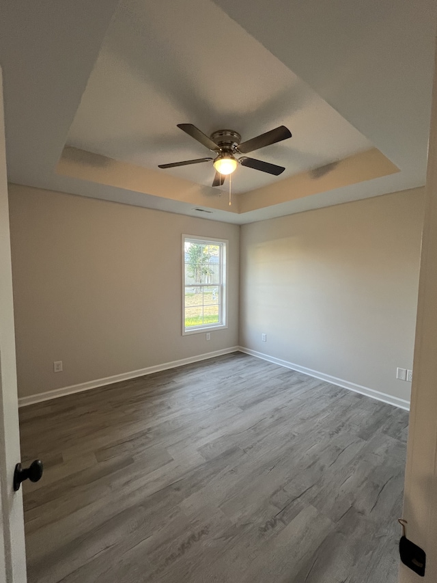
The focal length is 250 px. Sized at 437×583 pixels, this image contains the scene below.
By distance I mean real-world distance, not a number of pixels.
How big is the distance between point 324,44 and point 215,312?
3818 mm

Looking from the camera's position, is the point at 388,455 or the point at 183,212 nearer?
the point at 388,455

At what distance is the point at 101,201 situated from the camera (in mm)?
3174

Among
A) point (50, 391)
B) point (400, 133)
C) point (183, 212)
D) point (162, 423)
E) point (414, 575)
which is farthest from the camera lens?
point (183, 212)

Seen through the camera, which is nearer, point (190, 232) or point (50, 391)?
point (50, 391)

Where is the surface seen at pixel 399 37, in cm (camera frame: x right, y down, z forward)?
(78, -109, 106)

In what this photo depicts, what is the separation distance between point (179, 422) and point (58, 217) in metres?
2.67

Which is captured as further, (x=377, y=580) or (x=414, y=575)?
(x=377, y=580)

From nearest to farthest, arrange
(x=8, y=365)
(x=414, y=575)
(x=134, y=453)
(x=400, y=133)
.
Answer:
1. (x=414, y=575)
2. (x=8, y=365)
3. (x=400, y=133)
4. (x=134, y=453)

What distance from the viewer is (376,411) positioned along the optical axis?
8.95 feet

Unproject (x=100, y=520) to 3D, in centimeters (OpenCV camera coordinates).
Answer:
(-71, 137, 149)

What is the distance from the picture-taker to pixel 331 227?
3359mm

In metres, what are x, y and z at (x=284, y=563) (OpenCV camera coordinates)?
(0.34, 1.41, 1.28)

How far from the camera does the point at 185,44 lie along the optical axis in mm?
1341

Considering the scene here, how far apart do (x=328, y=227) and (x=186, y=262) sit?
2.19m

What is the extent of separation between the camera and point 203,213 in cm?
384

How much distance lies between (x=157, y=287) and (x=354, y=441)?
2961 millimetres

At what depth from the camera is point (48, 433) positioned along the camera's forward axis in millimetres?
2289

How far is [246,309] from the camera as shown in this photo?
4.68 metres

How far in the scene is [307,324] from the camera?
146 inches

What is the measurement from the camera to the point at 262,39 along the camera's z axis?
1086 millimetres

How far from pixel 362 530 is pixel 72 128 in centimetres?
354

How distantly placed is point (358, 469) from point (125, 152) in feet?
11.5
